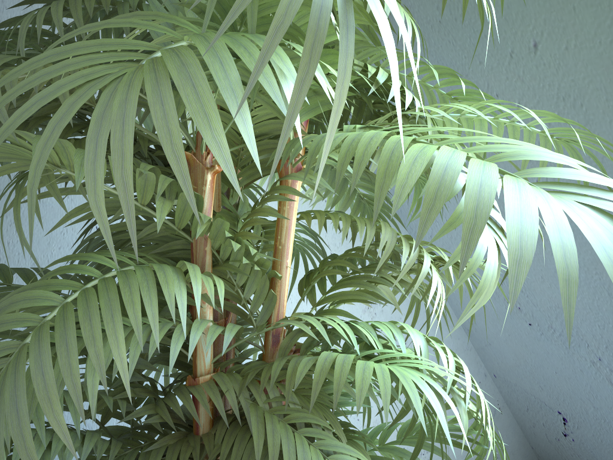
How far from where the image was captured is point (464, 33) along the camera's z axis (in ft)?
4.22

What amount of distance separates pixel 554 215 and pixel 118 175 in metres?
0.22

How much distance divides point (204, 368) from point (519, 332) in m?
1.58

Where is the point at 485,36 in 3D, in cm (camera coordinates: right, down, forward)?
(42, -45, 125)

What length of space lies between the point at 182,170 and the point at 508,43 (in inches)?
45.8

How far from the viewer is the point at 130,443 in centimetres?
62

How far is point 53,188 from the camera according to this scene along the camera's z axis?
1.65 feet

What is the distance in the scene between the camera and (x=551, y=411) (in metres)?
2.08

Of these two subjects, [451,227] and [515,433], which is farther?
[515,433]

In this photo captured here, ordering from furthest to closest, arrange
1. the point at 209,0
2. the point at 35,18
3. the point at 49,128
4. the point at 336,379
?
1. the point at 35,18
2. the point at 336,379
3. the point at 209,0
4. the point at 49,128

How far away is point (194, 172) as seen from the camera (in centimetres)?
59

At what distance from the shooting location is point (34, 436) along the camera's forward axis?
70 cm

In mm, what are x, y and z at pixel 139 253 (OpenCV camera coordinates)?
(-174, 25, 552)

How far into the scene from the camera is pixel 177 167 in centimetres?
24

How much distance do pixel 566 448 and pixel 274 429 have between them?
208 cm

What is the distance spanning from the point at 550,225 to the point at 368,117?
0.54 metres

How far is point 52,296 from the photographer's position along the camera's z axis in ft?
1.48

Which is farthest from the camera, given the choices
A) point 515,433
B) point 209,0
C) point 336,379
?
point 515,433

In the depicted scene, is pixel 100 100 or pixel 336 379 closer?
pixel 100 100

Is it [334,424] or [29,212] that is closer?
[29,212]

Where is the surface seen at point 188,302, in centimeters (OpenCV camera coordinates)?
(-13, 8, 60)

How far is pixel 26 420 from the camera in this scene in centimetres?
38

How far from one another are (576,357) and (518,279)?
1.73m
